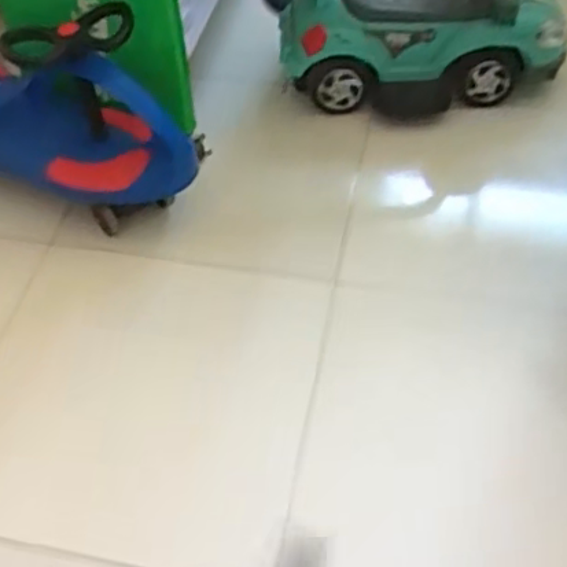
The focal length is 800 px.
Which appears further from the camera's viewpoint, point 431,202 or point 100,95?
point 431,202

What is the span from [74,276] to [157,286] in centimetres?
19.1

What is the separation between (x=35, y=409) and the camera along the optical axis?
1710 mm

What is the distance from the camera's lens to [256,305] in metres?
1.54

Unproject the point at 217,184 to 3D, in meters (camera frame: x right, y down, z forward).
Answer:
(-0.142, -0.213, 1.710)

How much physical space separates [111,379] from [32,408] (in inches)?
7.82

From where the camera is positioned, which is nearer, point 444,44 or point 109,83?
point 109,83

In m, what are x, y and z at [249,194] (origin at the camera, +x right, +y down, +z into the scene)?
(-0.071, -0.185, 1.650)

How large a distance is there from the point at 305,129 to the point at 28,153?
60.4cm

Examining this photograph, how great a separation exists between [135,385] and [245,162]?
522 millimetres

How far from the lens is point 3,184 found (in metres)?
1.66

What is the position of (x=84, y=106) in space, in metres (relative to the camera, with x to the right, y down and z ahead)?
(-0.385, -0.343, 1.528)

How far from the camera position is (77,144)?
1.55 metres

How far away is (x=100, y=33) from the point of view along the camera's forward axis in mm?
1444

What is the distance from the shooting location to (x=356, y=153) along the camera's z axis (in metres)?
1.65

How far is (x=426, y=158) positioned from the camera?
1.72 m

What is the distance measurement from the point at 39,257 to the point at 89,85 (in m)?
0.40

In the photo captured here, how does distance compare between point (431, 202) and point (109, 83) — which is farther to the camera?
point (431, 202)

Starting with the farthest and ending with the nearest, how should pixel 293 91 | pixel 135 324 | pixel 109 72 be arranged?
pixel 293 91
pixel 135 324
pixel 109 72

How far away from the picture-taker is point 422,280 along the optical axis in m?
1.94

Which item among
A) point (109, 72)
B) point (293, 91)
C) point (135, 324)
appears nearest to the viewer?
point (109, 72)

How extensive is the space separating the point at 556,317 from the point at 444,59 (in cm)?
62.2

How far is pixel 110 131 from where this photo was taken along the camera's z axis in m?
1.54
